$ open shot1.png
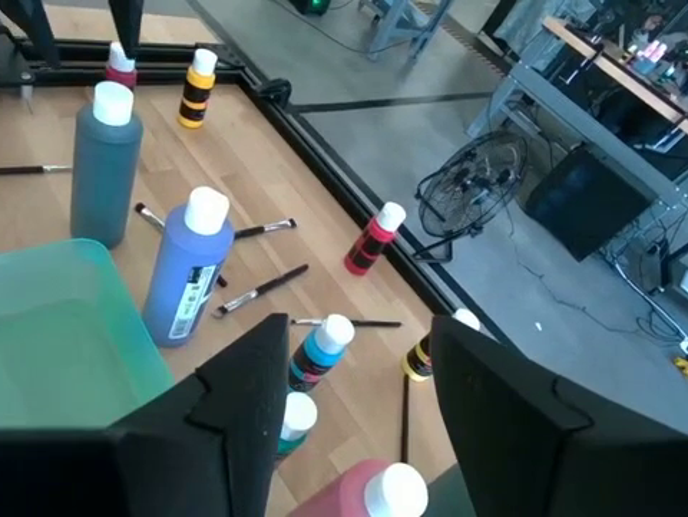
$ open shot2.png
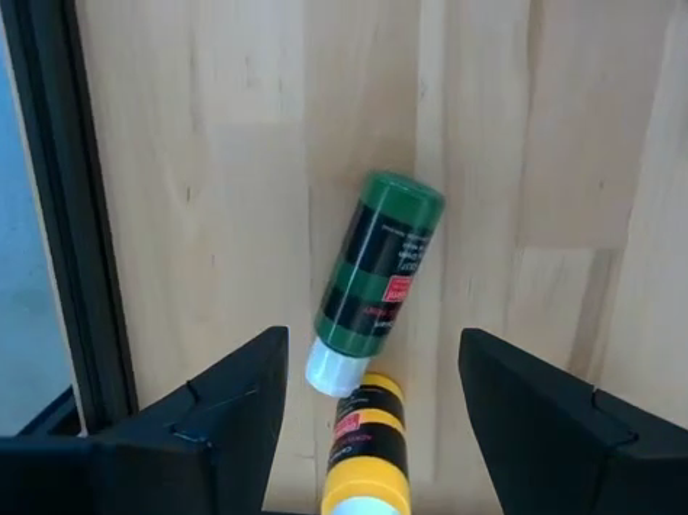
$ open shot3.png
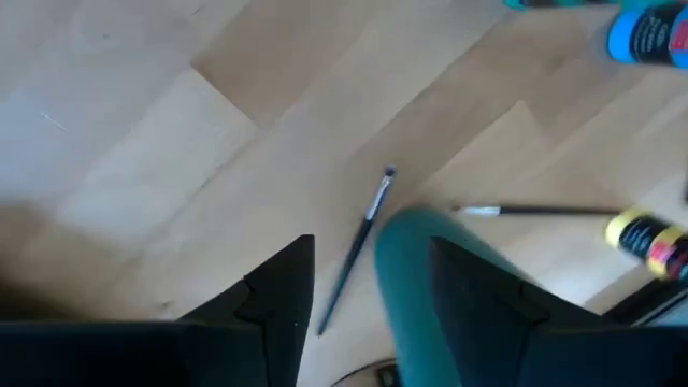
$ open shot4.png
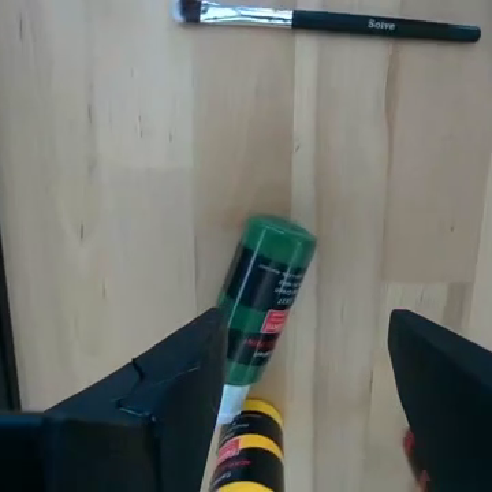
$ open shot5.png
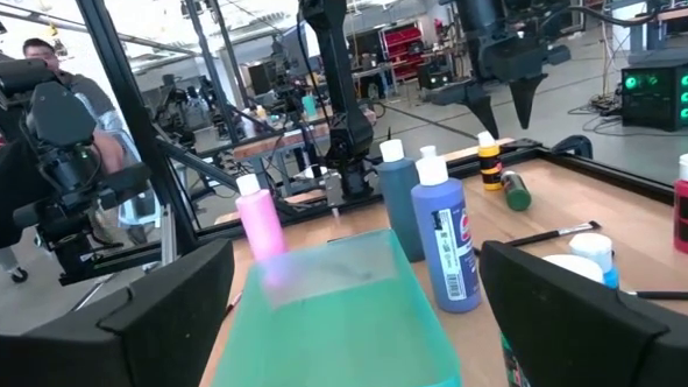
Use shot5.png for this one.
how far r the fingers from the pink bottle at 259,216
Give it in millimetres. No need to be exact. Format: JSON {"estimate_mm": 415}
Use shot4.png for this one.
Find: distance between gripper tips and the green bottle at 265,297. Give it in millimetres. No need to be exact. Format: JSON {"estimate_mm": 85}
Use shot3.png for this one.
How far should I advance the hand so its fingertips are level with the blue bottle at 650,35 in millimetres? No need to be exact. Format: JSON {"estimate_mm": 100}
